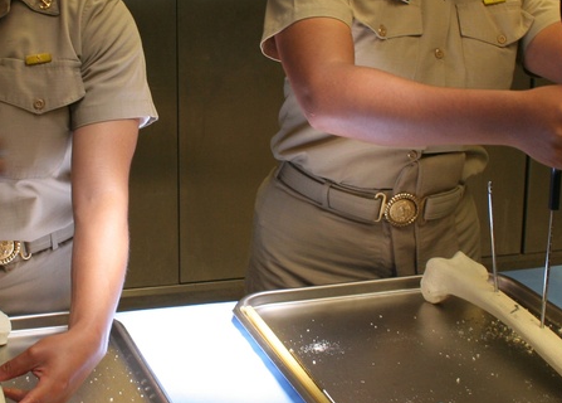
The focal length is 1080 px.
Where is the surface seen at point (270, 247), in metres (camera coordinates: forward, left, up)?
(2.06, 0.02, -0.09)

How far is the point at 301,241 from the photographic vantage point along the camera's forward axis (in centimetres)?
200

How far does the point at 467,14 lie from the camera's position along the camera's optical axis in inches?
78.9

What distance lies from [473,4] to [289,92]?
374mm

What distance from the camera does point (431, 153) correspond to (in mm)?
1951

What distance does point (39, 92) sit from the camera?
1.70 meters

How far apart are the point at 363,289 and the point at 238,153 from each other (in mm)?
2064

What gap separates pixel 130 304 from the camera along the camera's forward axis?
3.76 meters

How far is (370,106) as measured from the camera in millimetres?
1696

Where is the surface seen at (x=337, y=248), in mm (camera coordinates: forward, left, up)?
(1974, -100, -84)

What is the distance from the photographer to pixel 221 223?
12.6ft

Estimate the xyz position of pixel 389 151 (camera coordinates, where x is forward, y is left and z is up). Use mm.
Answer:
(1913, -187, 88)

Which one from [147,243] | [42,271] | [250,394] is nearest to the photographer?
[250,394]

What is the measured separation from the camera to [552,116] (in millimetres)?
1526

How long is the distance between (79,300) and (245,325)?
263mm

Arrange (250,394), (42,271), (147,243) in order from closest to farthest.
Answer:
(250,394), (42,271), (147,243)

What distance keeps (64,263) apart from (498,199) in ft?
8.88

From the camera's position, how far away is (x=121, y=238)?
163 cm

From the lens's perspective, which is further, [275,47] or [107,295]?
[275,47]

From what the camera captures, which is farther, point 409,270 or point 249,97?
point 249,97

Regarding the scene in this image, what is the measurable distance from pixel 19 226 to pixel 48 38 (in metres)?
0.31

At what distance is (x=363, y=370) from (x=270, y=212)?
605 mm
